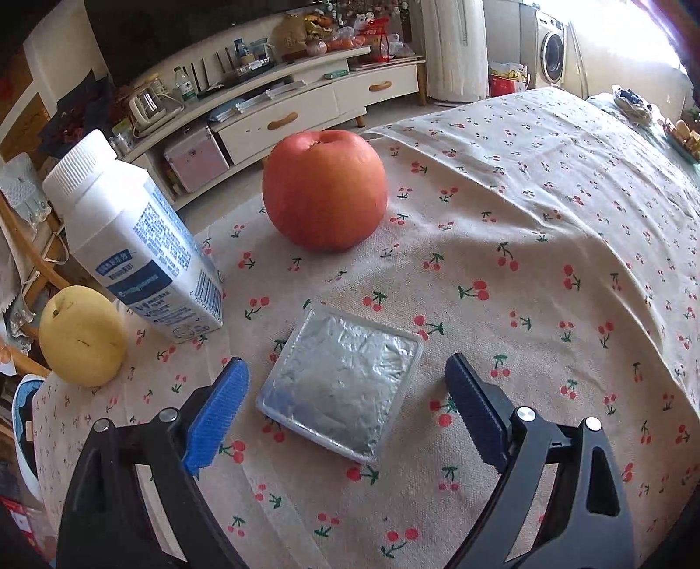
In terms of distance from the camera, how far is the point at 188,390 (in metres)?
0.132

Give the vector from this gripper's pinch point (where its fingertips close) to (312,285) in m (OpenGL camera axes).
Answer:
(-0.019, 0.035, -0.027)

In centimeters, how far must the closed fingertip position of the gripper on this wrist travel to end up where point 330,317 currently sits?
2.1

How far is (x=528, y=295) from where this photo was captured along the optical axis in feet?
0.405

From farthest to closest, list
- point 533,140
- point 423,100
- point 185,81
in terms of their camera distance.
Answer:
point 423,100, point 185,81, point 533,140

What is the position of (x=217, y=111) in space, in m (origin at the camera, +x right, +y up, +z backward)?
(-0.549, 0.744, -0.872)

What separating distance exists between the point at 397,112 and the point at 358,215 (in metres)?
1.442

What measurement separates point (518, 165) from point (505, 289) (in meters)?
0.136

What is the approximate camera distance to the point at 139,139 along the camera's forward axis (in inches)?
29.68

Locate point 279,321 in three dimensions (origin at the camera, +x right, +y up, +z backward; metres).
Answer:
(-0.038, -0.020, -0.148)

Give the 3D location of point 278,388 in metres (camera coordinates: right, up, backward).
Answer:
(-0.032, -0.049, -0.119)

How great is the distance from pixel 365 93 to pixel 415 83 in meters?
0.357

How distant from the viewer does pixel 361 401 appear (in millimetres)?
111

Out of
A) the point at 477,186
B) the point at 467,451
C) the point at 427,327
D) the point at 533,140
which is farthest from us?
the point at 533,140

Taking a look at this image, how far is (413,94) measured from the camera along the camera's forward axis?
1.265 meters

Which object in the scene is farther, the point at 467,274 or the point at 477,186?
the point at 477,186

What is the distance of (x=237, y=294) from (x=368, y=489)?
0.137 metres

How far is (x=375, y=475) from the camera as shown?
3.75 inches

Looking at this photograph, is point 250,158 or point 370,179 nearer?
point 370,179

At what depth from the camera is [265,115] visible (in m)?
0.935

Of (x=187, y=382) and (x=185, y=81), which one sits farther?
(x=185, y=81)

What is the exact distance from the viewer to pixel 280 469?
10.3 cm

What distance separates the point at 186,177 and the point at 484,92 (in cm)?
168.3

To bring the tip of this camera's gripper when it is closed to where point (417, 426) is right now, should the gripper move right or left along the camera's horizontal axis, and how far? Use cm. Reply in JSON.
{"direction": "right", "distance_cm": 3.2}

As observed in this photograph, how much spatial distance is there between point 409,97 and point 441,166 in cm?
155.9

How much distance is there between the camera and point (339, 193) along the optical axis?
13.4 centimetres

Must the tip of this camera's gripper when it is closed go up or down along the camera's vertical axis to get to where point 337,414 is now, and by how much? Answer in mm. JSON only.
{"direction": "down", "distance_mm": 22}
